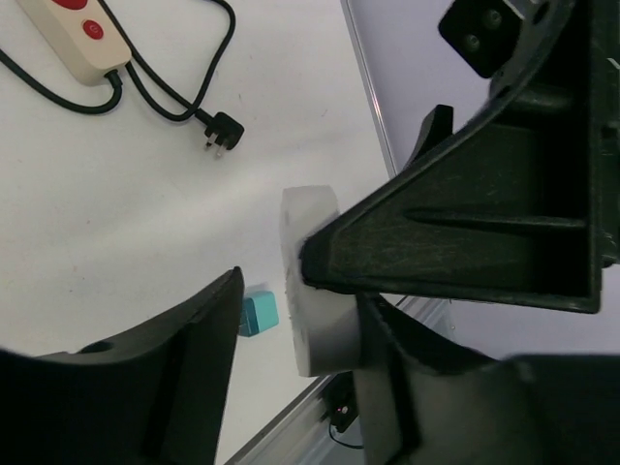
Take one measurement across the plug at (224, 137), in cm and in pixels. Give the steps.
True size ≈ 3.7 cm
Opposite edges: (207, 124), (235, 145)
Apparent size = √((235 − 207)² + (145 − 124)²) = 35 px
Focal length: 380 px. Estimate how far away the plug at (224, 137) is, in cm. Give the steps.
Depth = focal length × true size ÷ apparent size = 380 × 3.7 ÷ 35 = 40.2 cm
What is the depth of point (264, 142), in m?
0.476
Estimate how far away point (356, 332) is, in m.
0.114
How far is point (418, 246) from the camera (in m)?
0.112
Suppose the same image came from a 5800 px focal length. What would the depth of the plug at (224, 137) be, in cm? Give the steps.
Depth = focal length × true size ÷ apparent size = 5800 × 3.7 ÷ 35 = 613.1 cm
